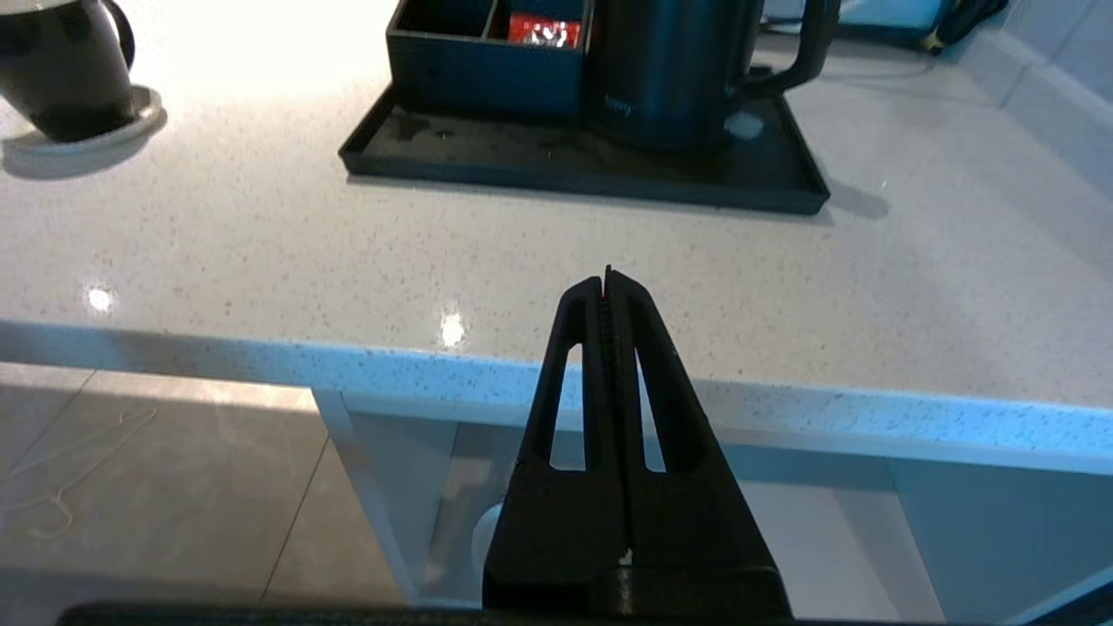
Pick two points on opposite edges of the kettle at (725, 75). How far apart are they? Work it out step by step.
True span ≈ 16.9 cm
Opposite edges: (586, 75), (817, 75)
Apparent span = 817 - 586 = 231 px
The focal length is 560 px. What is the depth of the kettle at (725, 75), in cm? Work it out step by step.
Depth = focal length × true span / apparent span = 560 × 16.9 / 231 = 41.0 cm
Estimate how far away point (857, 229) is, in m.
0.372
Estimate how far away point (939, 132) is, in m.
0.483
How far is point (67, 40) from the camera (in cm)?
38.4
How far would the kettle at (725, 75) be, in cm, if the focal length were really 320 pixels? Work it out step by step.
Depth = focal length × true span / apparent span = 320 × 16.9 / 231 = 23.4 cm
